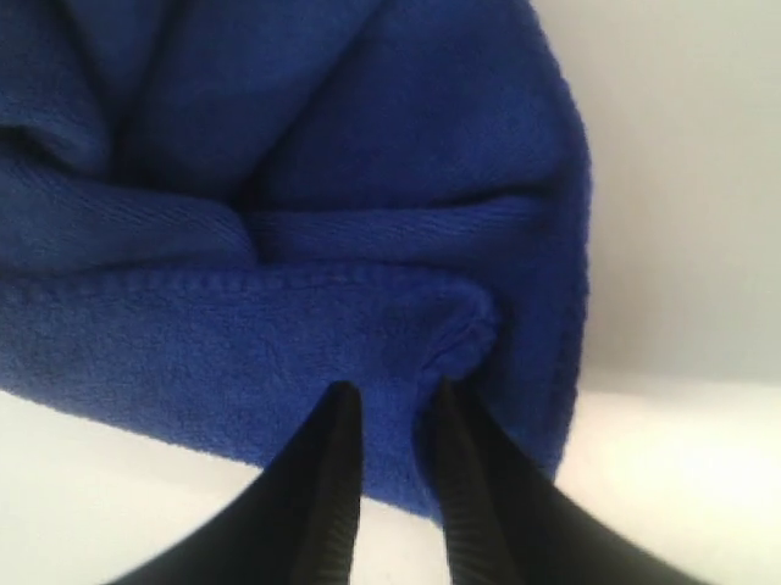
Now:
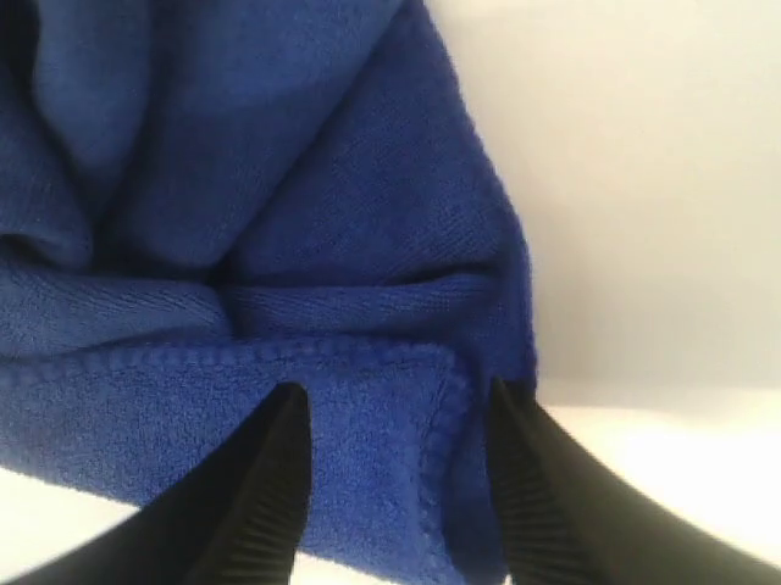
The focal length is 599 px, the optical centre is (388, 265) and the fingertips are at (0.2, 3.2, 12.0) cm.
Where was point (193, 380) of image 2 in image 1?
[216, 307]
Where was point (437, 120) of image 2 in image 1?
[494, 14]
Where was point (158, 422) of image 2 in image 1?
[176, 351]
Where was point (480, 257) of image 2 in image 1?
[535, 177]
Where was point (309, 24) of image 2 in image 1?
out of view
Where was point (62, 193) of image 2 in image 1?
[78, 85]
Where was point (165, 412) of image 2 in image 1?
[185, 341]
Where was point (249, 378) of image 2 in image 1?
[277, 306]
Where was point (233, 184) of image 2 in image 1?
[262, 91]
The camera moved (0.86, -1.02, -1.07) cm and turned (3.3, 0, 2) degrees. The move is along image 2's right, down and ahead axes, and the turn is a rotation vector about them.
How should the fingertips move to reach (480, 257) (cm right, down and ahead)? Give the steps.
Match in image 1: (535, 177)
Lens distortion: small
Without the rotation = (535, 177) rotated by (-3.3, 0, -2) degrees = (531, 207)
Parallax in x = 531 - 480 = 51 px
Pixels from centre = 531 - 388 = 143 px
Depth = (focal length * move right - pixels from centre * move ahead) / parallax = (599 * 0.86 - 143 * (-1.07)) / 51 = (515.14 - (-153.01)) / 51 = 668.15 / 51 = 13.1 cm
Right of the camera = (x - centre x) * depth / focal length = (480 - 388) * 13.1 / 599 = 2.0 cm
Down from the camera = (y - centre y) * depth / focal length = (257 - 265) * 13.1 / 599 = -0.2 cm
Offset = (right, down, depth) - fingertips = (2.0, -0.2, 13.1) - (0.2, 3.2, 12.0) = (1.8, -3.4, 1.1) cm
Between the fingers? no
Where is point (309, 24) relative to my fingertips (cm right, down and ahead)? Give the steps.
Match in image 1: out of view, so can't triangulate
Depth ≈ 12.2 cm
Right of the camera = (x - centre x) * depth / focal length = (309 - 388) * 12.2 / 599 = -1.6 cm
Down from the camera = (y - centre y) * depth / focal length = (24 - 265) * 12.2 / 599 = -4.9 cm
Offset = (right, down, depth) - fingertips = (-1.6, -4.9, 12.2) - (0.2, 3.2, 12.0) = (-1.8, -8.1, 0.2) cm
Between the fingers? no
